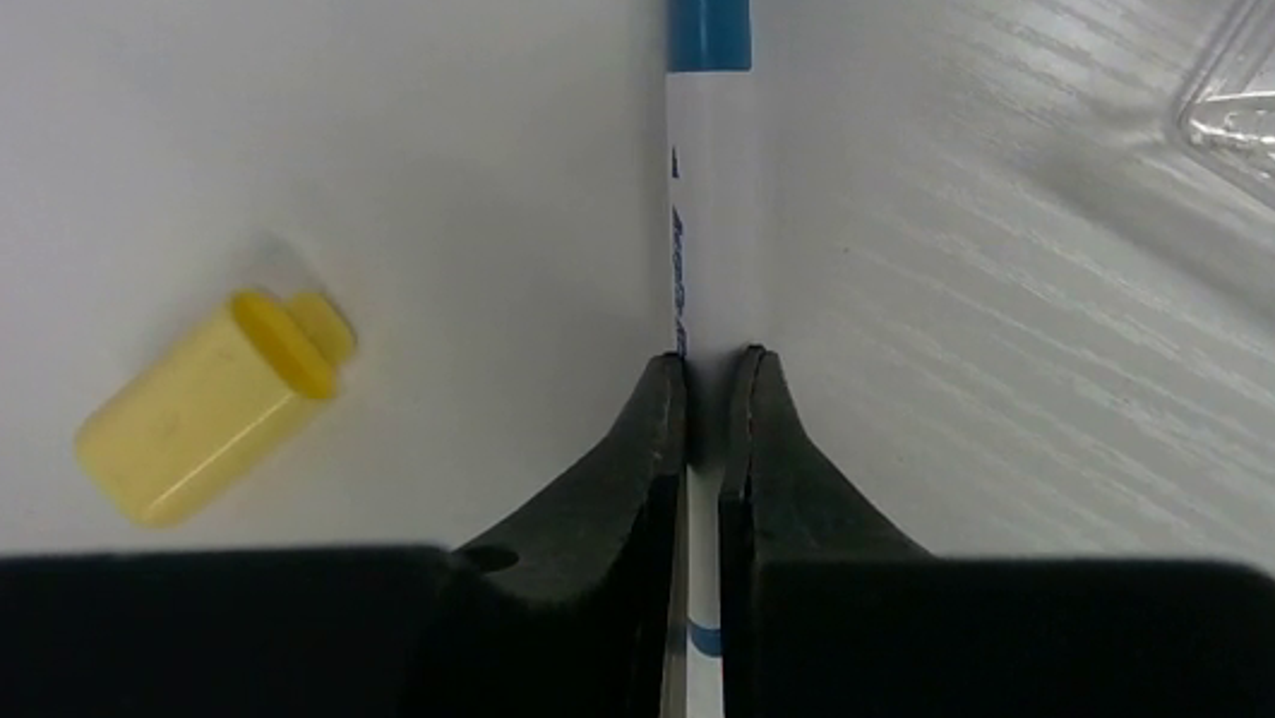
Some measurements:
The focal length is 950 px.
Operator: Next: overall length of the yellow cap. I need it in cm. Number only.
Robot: 4.6
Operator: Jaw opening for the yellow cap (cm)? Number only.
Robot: 2.3
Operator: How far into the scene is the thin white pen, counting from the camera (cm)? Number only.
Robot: 13.5
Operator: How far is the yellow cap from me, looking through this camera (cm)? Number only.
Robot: 15.1
